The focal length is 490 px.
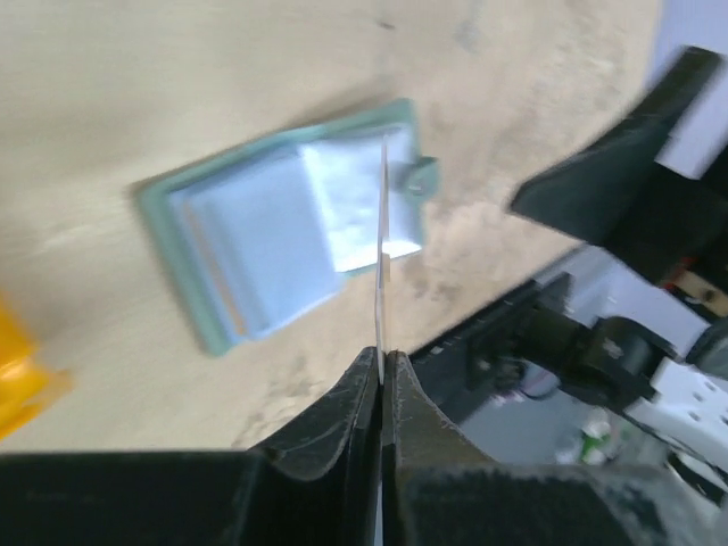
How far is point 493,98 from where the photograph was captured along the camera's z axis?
0.374m

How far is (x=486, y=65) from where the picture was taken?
1.163 feet

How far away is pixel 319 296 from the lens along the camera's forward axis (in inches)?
12.24

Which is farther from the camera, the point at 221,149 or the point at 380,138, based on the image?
the point at 380,138

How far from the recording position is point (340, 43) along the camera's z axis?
0.268 meters

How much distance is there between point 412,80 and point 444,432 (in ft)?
0.906

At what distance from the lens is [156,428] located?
0.280 m

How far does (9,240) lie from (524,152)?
0.379 m

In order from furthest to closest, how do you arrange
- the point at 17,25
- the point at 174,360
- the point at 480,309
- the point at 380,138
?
1. the point at 480,309
2. the point at 380,138
3. the point at 174,360
4. the point at 17,25

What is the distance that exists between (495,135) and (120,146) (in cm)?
28.1

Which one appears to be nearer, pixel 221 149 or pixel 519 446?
pixel 221 149

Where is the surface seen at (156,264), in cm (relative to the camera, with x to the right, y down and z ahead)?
(-9.9, -0.4, 24.6)

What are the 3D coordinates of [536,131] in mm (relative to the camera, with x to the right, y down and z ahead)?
(157, -129, 433)

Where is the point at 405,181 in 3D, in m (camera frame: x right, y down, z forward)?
(0.029, -0.062, 0.333)

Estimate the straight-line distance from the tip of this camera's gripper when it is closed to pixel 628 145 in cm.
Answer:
14.7

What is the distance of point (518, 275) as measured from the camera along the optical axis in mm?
513

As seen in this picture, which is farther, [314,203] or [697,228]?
[314,203]

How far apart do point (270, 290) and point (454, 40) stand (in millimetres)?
205

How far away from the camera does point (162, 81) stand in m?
0.218

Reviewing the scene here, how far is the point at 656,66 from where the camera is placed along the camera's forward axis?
0.568 metres

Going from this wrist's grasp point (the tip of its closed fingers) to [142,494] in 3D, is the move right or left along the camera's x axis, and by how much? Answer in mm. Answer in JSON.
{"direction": "left", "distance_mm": 21}

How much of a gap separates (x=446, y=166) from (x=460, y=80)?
0.061 metres

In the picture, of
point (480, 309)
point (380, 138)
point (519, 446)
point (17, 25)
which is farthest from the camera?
point (519, 446)

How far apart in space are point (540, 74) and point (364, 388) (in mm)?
388

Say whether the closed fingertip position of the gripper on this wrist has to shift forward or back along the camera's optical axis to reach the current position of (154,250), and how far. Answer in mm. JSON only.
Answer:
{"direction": "forward", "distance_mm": 94}

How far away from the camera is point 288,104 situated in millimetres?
261

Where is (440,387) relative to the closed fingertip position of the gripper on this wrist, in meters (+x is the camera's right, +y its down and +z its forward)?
(0.069, 0.086, 0.323)
